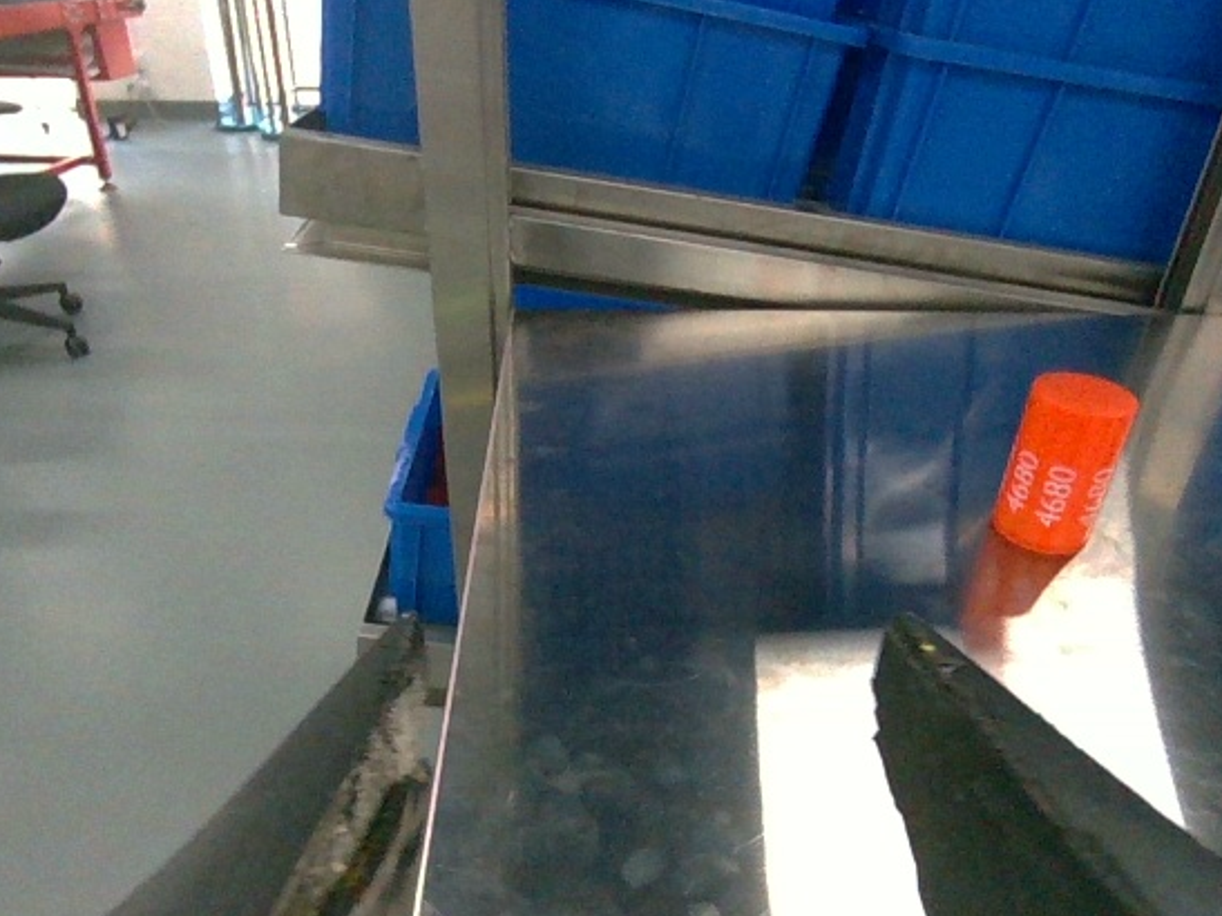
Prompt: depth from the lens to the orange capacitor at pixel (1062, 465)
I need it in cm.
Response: Approx. 43.6cm

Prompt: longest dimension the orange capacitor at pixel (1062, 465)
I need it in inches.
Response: Approx. 3.7in

